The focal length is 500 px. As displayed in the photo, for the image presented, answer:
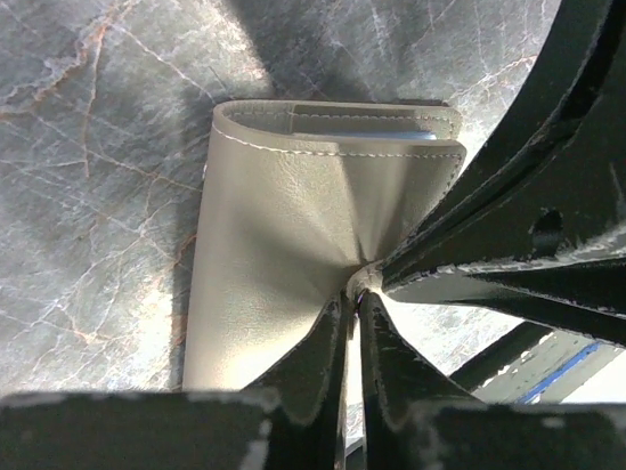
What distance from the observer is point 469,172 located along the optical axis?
0.111 metres

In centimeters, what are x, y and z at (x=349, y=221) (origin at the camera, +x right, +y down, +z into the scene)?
(1.0, -0.3, 13.2)

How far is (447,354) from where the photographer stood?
9.44 inches

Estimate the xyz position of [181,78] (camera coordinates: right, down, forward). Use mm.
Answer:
(-28, -34, 111)

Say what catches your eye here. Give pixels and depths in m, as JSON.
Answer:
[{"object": "counter", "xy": [18, 194], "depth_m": 0.110}, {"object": "taupe card holder", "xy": [281, 231], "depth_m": 0.127}]

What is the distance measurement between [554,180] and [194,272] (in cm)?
9.6

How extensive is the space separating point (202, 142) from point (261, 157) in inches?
0.67

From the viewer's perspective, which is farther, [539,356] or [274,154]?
[539,356]

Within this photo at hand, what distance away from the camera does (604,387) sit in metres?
0.404

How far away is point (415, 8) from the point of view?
126mm

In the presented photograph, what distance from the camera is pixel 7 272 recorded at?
0.388 feet

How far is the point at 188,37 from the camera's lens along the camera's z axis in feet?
0.351

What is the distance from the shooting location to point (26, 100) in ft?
0.331

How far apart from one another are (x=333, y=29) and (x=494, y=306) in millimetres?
85

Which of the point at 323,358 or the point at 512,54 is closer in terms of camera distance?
the point at 323,358

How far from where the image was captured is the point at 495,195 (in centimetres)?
10.0

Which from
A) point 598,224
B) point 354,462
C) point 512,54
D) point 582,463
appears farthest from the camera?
point 512,54

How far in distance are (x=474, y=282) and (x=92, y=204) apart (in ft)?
0.310
